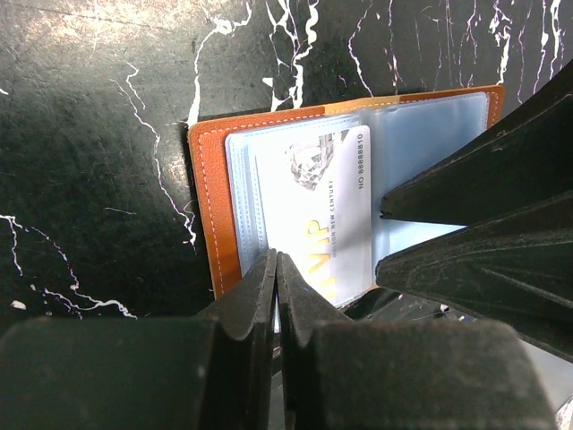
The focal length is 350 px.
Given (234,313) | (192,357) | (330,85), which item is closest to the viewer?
(192,357)

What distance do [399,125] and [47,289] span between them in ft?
0.52

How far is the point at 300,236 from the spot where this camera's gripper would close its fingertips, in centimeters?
1.6

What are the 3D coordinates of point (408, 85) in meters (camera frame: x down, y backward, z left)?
(-0.066, -0.175, -0.064)

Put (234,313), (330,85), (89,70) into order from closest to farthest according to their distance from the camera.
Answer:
1. (234,313)
2. (89,70)
3. (330,85)

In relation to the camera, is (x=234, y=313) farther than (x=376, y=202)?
No

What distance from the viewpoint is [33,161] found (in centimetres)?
10.9

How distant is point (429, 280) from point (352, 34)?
108 mm

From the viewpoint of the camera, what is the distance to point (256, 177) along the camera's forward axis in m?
0.14

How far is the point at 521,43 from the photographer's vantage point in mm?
208

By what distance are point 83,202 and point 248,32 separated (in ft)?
0.28

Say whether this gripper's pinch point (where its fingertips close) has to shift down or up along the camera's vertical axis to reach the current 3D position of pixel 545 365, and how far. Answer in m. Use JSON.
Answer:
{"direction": "down", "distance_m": 0.149}

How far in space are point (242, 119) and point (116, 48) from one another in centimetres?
4.7

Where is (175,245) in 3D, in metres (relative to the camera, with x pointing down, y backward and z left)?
(0.011, -0.140, 0.041)

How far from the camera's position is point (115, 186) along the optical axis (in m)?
0.12

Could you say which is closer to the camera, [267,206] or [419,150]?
[267,206]

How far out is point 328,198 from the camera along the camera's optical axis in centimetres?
15.6

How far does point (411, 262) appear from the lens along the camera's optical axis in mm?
129

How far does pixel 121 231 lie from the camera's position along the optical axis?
128mm

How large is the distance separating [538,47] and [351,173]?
0.17 m

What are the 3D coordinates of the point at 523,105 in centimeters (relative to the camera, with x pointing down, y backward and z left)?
(-4.4, -13.5, -9.5)

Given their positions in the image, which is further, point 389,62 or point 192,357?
point 389,62

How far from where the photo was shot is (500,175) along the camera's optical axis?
14.4cm

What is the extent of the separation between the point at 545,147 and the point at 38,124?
17.8 centimetres

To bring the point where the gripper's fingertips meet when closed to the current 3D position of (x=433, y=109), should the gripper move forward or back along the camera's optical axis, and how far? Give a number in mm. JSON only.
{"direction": "forward", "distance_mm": 20}

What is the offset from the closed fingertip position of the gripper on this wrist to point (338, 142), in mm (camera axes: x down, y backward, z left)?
(-50, -1, -27)

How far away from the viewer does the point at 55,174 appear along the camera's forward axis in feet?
0.37
